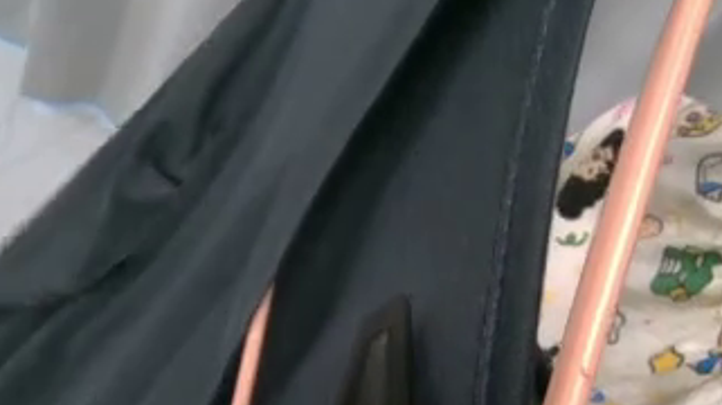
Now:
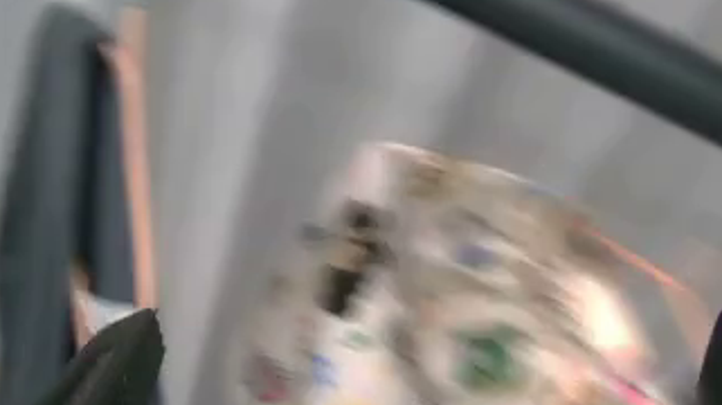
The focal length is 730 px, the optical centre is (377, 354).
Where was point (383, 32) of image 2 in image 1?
out of view
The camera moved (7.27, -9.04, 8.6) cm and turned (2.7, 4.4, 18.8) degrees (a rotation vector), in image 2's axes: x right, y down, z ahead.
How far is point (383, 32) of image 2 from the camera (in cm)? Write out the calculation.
Same point in image 1: out of view, so can't triangulate
Depth by eye ≈ 84.7 cm
